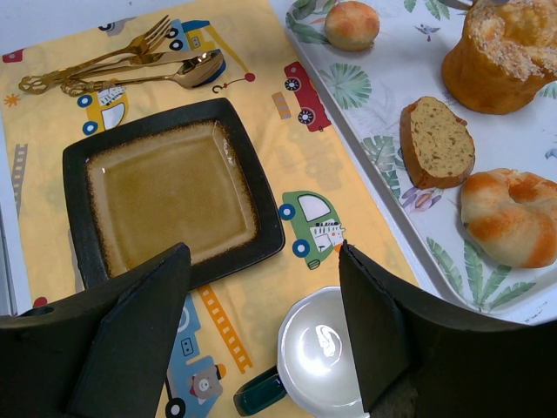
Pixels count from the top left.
<question>How far away along the pointing direction is the dark square plate at column 165, row 192 from the gripper fingertips (inches)?</question>
<answer>6.6 inches</answer>
<question>Need the left-right offset of the white mug at column 335, row 353 wrt the fingertips. I need it in inches.</question>
<answer>Right 2.3 inches</answer>
<question>How far must I push the gripper forward so the fingertips line up with the white mug at column 335, row 353 (inches)?</question>
<answer>0.6 inches</answer>
<question>What side-to-side motion aligns the claw with the dark square plate at column 165, row 192 (inches)?</question>
<answer>Left 4.6 inches</answer>
